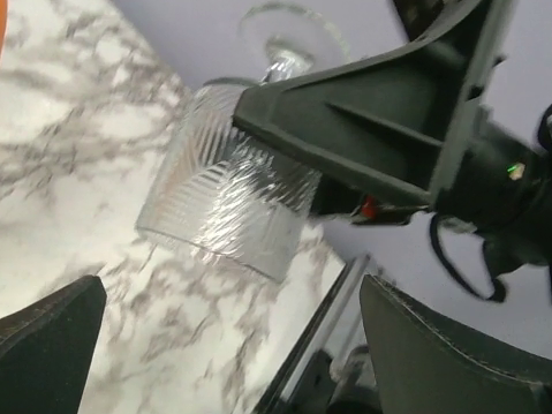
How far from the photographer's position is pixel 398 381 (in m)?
0.113

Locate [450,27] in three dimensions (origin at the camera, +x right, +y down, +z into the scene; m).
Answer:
(0.069, -0.071, 0.186)

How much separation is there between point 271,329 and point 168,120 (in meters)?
0.300

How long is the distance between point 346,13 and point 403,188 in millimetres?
457

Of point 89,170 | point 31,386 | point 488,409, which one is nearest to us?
point 488,409

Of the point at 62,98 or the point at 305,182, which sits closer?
the point at 305,182

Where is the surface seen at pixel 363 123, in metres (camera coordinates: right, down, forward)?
(0.034, -0.032, 0.180)

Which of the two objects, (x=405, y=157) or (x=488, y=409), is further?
(x=405, y=157)

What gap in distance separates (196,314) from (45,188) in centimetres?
19.6

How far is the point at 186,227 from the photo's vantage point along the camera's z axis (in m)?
0.169

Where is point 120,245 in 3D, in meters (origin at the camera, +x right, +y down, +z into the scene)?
(-0.158, 0.039, 0.450)

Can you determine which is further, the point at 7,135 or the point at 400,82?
the point at 7,135

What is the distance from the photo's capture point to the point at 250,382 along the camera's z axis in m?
0.460

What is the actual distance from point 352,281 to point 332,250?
53 mm

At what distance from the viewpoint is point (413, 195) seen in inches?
6.71

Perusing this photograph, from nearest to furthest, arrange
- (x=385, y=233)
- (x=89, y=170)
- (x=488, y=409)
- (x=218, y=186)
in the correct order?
1. (x=488, y=409)
2. (x=218, y=186)
3. (x=89, y=170)
4. (x=385, y=233)

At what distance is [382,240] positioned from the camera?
2.256 ft

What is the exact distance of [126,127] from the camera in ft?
1.777

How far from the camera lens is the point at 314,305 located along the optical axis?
0.581 metres

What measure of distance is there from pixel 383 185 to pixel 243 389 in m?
0.347

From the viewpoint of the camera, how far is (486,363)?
0.078m

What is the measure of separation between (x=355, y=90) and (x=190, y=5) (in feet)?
1.775

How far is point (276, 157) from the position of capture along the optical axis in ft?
0.594
